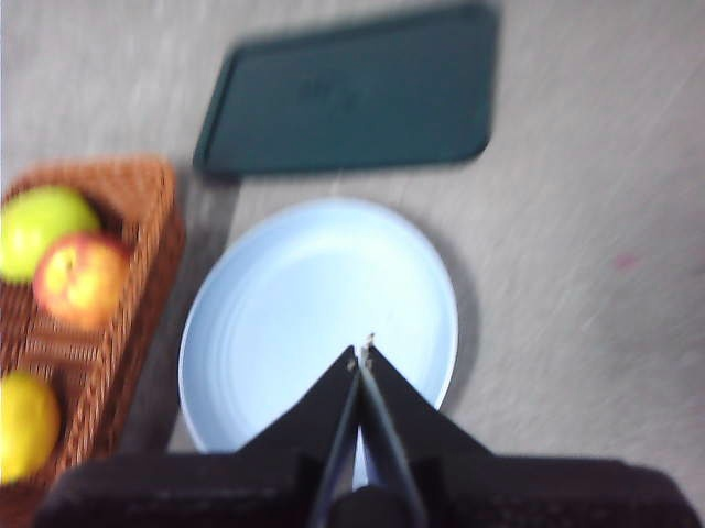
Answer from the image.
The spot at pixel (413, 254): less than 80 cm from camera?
yep

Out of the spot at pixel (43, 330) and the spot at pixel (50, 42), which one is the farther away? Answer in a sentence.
I think the spot at pixel (50, 42).

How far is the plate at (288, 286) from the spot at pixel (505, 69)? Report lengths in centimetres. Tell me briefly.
Best guess: 23.4 cm.

